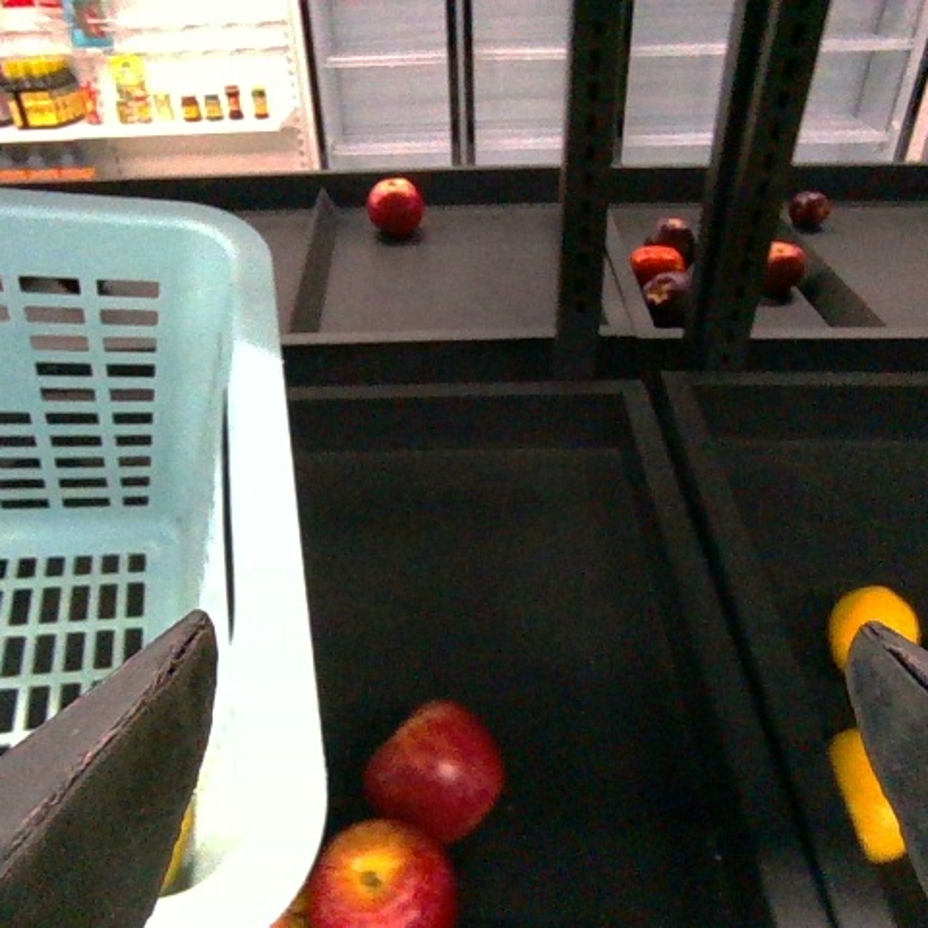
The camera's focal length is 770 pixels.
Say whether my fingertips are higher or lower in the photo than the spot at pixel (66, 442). Lower
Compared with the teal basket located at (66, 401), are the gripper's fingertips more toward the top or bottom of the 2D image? Bottom
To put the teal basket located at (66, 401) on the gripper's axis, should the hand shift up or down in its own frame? Down
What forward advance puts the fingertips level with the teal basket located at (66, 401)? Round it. Roughly 25 centimetres
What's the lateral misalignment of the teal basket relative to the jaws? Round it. Left by 20 centimetres
